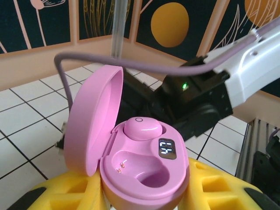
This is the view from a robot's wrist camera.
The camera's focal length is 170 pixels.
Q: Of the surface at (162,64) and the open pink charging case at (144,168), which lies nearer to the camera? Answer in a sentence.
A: In the comparison between the surface at (162,64) and the open pink charging case at (144,168), the closer to the camera is the open pink charging case at (144,168).
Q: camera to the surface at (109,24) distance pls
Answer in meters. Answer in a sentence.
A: Relative to the camera, the surface at (109,24) sits at a depth of 0.831 meters.
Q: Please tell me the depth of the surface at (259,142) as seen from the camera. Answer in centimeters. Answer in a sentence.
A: The z-distance from the camera to the surface at (259,142) is 57.5 centimeters.
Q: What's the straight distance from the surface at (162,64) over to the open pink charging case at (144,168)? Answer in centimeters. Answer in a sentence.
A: The straight-line distance between the surface at (162,64) and the open pink charging case at (144,168) is 79.7 centimeters.
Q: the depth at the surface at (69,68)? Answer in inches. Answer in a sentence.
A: From the lens, the surface at (69,68) is about 29.1 inches away.
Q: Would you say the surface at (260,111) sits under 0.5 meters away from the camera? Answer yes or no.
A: no
